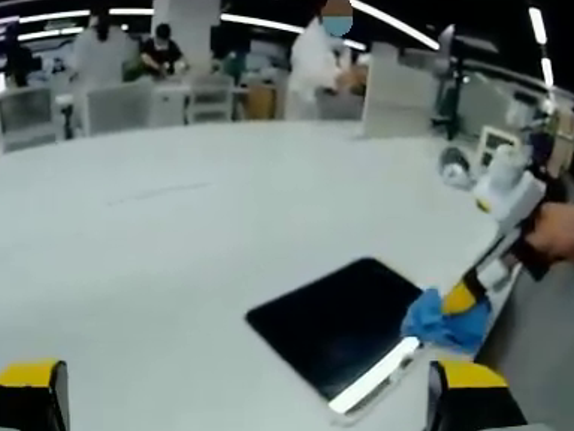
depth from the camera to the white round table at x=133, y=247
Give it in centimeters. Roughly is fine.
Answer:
Depth: 41 cm.
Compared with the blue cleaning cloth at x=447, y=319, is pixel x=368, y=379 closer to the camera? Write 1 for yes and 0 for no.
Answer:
1
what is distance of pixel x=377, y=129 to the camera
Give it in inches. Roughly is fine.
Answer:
It's 54 in away.
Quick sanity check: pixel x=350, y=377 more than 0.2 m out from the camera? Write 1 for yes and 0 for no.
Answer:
1
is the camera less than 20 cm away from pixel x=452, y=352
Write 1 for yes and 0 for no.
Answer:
0
